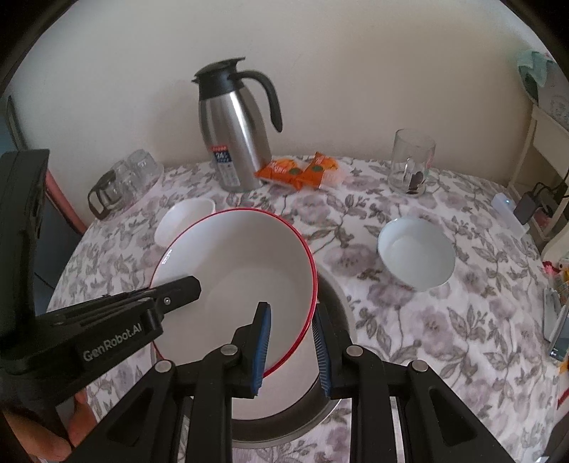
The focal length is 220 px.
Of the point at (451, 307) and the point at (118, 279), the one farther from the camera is the point at (118, 279).
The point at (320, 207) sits 37.8cm from the camera.
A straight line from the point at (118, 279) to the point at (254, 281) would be 37.8cm long.
